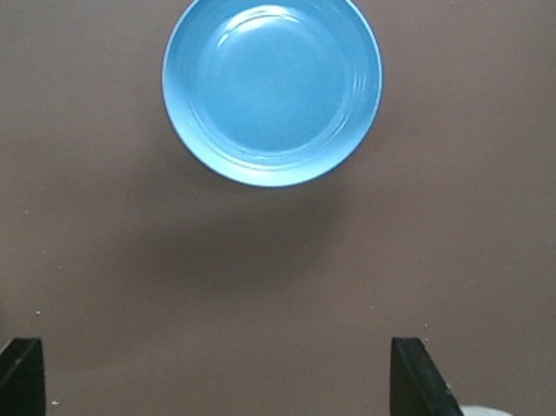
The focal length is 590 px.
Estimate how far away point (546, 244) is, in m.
0.59
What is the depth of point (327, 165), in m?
0.54
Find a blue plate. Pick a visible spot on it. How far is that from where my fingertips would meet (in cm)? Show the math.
Where the fingertips would meet: at (219, 347), depth ≈ 16.4 cm
Blue plate: at (273, 76), depth ≈ 55.1 cm
Ahead = object depth - fingertip depth = 55.1 - 16.4 = 38.7 cm
Right of the fingertips ≈ 2.6 cm
Down from the fingertips ≈ -10.8 cm
Straight-line distance = √(ahead² + right² + down²) = √(38.7² + 2.6² + (-10.8)²) = 40.3 cm
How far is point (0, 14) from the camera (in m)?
0.54
